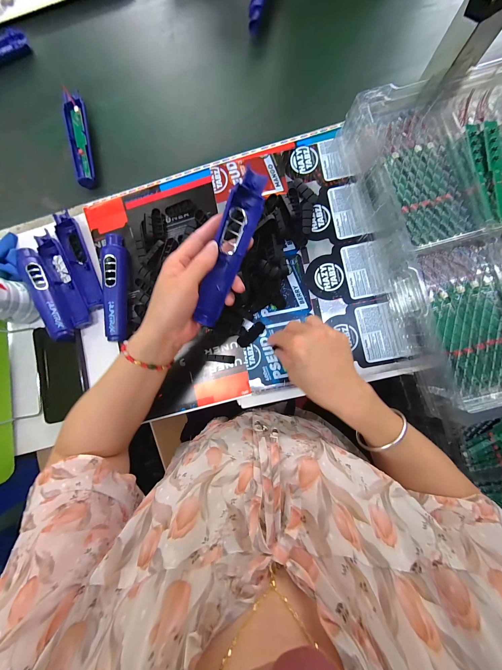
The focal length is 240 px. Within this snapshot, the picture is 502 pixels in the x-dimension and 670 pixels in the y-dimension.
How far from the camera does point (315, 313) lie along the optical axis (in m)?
0.37

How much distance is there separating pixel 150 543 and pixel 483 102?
2.125 ft

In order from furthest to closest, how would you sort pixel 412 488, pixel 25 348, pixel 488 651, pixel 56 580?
pixel 25 348
pixel 412 488
pixel 56 580
pixel 488 651

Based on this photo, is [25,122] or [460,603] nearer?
[460,603]

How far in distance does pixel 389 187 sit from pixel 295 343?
0.858 feet

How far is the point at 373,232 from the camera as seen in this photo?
0.35 meters

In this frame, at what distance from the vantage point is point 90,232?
0.41 m

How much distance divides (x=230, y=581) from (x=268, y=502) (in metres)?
0.06

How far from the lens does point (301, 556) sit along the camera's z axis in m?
0.17

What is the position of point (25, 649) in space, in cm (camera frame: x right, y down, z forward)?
(-13.9, 19.4, 14.9)

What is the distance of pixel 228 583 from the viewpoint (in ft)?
0.47

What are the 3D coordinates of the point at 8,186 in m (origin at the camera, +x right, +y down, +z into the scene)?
(-0.440, -0.270, 0.438)

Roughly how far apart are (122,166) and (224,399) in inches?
18.15

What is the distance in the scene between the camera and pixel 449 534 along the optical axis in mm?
205

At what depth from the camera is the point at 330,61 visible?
1.591 ft

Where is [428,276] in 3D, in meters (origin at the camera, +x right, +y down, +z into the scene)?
(0.233, -0.077, 0.318)

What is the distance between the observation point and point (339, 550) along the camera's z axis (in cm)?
17.6

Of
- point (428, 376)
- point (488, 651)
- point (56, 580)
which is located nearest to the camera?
point (488, 651)

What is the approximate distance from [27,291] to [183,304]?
32.6 cm

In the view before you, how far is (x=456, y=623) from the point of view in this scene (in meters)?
0.15

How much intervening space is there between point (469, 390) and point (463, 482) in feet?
0.35

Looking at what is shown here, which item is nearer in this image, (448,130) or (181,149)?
(448,130)

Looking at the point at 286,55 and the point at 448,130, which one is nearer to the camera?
the point at 448,130
